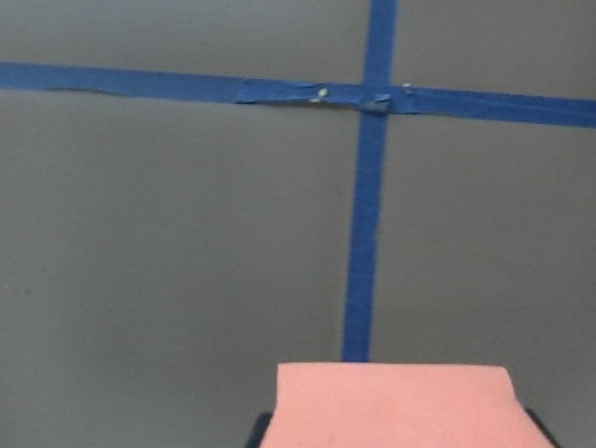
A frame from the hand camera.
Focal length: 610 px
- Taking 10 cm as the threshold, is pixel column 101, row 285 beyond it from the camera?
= yep
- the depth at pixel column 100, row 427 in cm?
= 22.9
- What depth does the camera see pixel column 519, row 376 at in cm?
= 21.0
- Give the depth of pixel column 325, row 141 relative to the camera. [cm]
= 22.0
